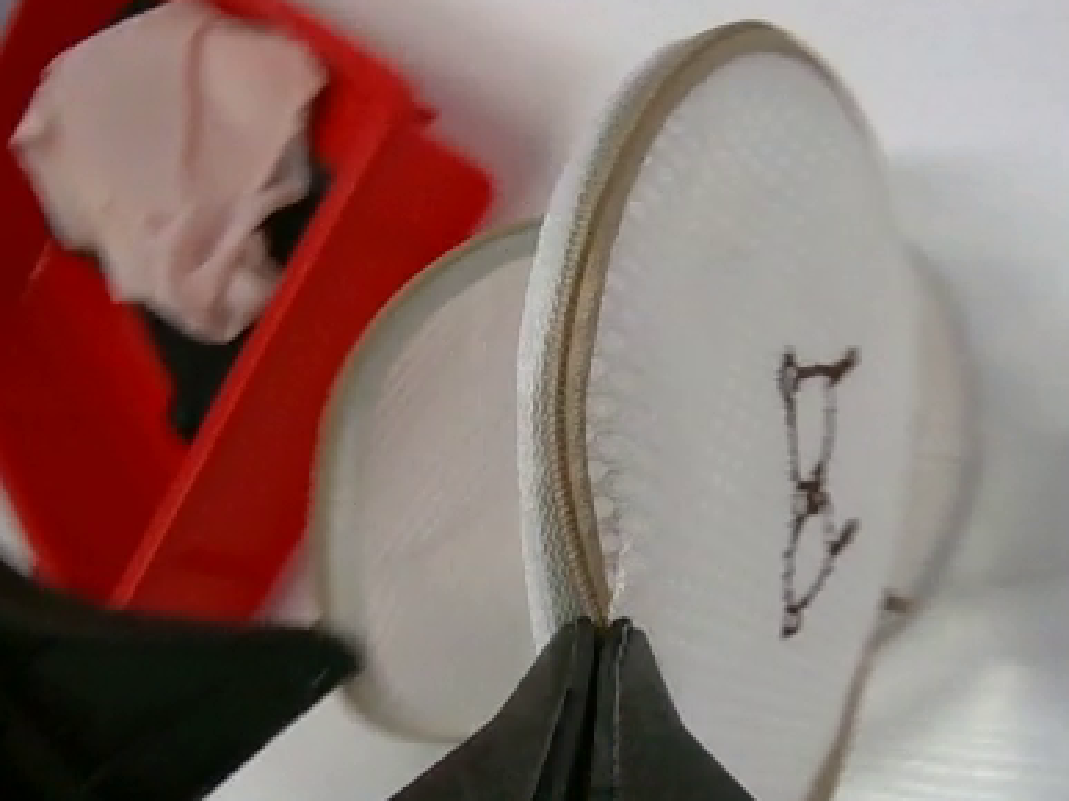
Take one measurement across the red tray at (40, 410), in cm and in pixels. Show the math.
Real span ≈ 27.7 cm
Opposite edges: (17, 510), (299, 10)
Span in the image = √((299 - 17)² + (510 - 10)²) = 574 px
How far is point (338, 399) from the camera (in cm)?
30.4
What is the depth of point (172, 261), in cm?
55.4
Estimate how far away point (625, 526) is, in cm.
15.6
